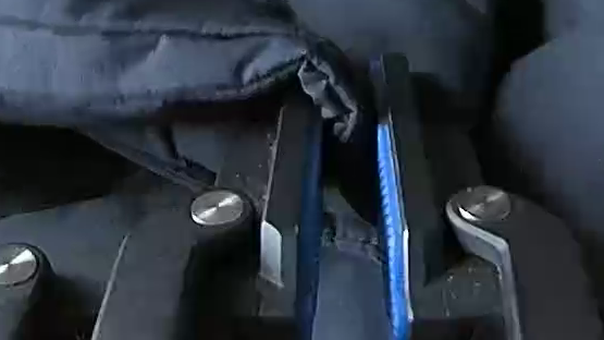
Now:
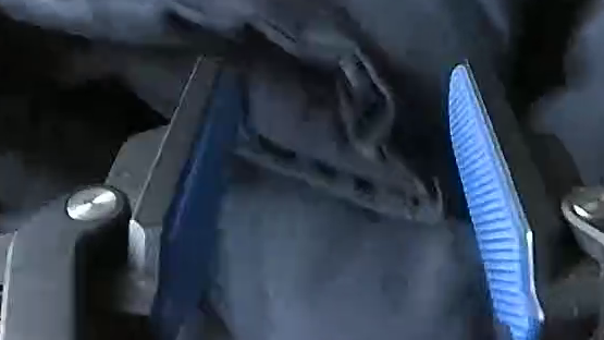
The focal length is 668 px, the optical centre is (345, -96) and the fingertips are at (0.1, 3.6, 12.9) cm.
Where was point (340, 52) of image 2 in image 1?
[275, 21]
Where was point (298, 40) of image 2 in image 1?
[220, 11]
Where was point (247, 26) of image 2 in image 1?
out of view
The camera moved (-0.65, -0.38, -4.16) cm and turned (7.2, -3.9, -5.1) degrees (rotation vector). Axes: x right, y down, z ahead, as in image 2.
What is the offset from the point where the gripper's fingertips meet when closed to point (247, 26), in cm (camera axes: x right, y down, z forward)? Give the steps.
Match in image 1: out of view, so can't triangulate
Depth: about 17.4 cm
Right of the camera = (x - centre x) * depth / focal length = (247 - 345) * 17.4 / 668 = -2.6 cm
Down from the camera = (y - centre y) * depth / focal length = (26 - (-96)) * 17.4 / 668 = 3.2 cm
Offset = (right, down, depth) - fingertips = (-2.6, 3.2, 17.4) - (0.1, 3.6, 12.9) = (-2.7, -0.4, 4.5) cm
Between the fingers? no
